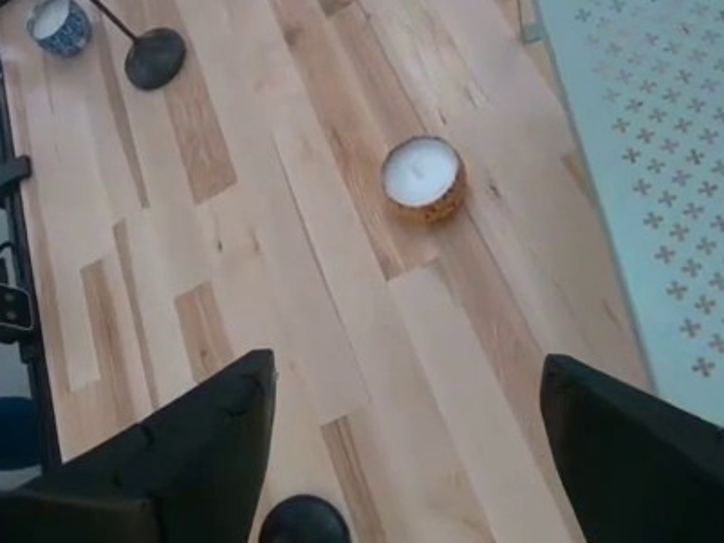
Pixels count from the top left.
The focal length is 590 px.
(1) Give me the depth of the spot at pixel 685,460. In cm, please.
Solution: 6.7 centimeters.
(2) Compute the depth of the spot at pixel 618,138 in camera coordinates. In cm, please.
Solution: 26.8 centimeters.
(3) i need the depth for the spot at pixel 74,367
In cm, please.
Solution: 50.9 centimeters.
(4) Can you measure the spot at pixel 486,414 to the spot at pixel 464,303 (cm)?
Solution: 7.8 centimeters.
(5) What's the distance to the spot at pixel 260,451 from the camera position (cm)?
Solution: 9.5 centimeters.
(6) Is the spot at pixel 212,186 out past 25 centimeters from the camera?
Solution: Yes.
